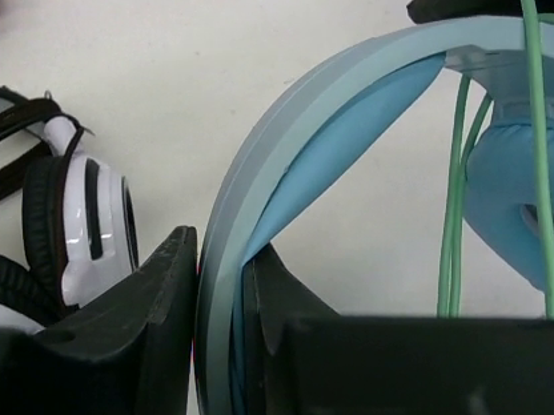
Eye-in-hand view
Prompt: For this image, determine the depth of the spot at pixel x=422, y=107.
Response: Roughly 48.2 cm.

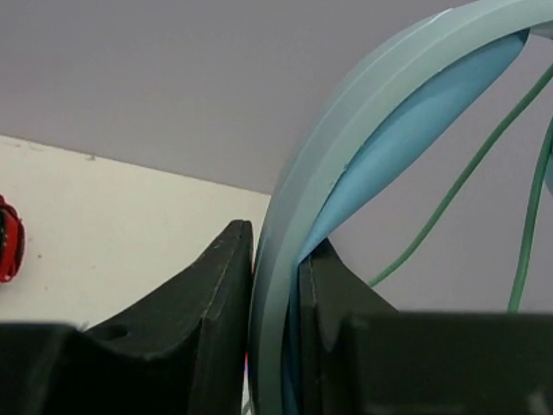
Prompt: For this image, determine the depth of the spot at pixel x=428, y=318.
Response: Roughly 3.4 cm.

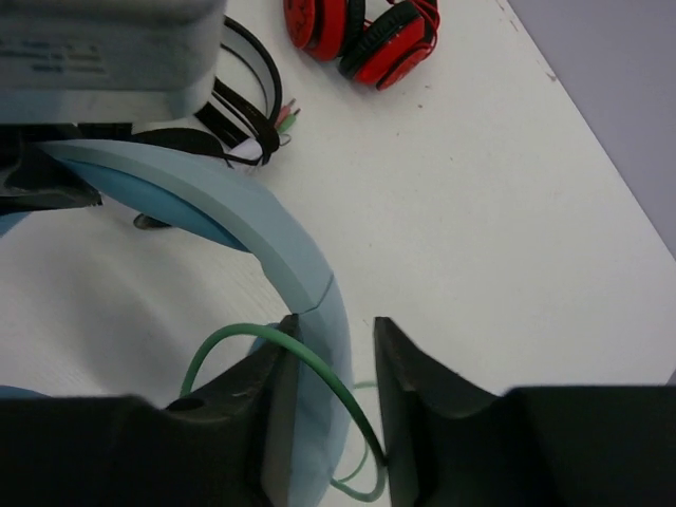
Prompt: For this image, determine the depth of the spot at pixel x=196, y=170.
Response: Roughly 13.9 cm.

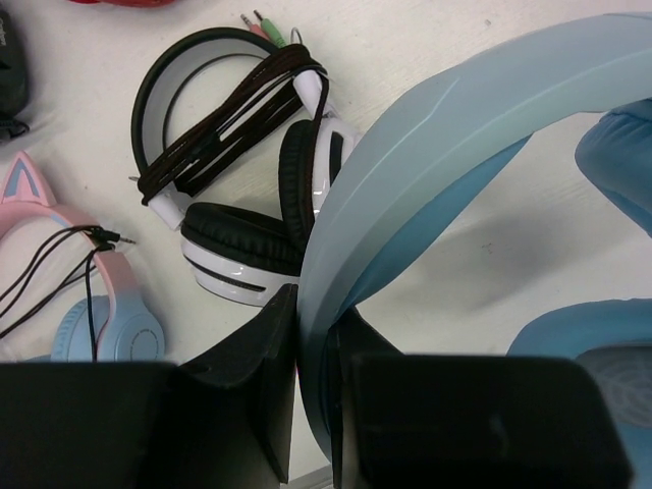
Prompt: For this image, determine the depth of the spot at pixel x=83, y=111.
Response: Roughly 33.4 cm.

